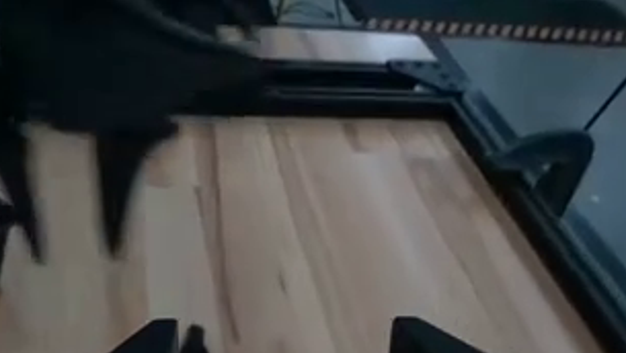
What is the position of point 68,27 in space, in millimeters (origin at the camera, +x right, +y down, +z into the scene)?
(-85, -52, 227)

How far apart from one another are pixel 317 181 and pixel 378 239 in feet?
0.250

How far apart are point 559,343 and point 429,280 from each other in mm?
92

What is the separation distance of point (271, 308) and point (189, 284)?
0.056 meters

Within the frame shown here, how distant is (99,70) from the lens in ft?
0.774

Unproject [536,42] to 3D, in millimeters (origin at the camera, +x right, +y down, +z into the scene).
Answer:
(942, -569, 3103)

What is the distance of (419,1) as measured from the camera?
125.52 inches

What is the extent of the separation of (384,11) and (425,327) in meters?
3.011

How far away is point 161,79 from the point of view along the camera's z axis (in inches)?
9.65

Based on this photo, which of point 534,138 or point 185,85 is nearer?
point 185,85

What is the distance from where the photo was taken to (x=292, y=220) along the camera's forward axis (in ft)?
1.672

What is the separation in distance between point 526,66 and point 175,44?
2845 mm

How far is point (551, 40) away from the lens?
3125mm

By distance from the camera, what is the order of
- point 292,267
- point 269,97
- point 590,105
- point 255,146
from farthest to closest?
point 590,105 → point 269,97 → point 255,146 → point 292,267

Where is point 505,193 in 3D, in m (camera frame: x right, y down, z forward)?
(0.156, 0.016, 0.582)

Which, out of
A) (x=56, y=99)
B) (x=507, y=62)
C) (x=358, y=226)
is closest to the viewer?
(x=56, y=99)

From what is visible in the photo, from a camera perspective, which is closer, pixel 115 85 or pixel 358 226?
pixel 115 85

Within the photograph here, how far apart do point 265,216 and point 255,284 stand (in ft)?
0.238

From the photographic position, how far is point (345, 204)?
53.8 centimetres

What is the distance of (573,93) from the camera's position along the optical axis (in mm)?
2790

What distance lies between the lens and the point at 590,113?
2681mm

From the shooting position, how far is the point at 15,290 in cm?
39.7

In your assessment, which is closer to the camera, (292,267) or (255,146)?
(292,267)
